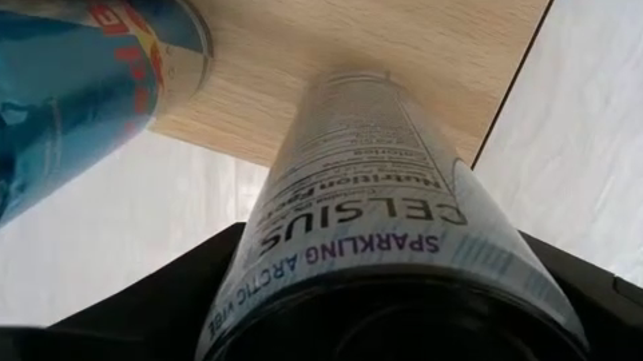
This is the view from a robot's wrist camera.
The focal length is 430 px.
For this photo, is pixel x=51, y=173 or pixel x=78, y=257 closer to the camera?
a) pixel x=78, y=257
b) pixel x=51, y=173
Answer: b) pixel x=51, y=173
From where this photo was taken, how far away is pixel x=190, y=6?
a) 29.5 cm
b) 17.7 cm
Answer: b) 17.7 cm
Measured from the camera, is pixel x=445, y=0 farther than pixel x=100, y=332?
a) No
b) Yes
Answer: b) Yes
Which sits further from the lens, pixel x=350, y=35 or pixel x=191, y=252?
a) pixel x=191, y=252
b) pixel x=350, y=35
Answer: b) pixel x=350, y=35
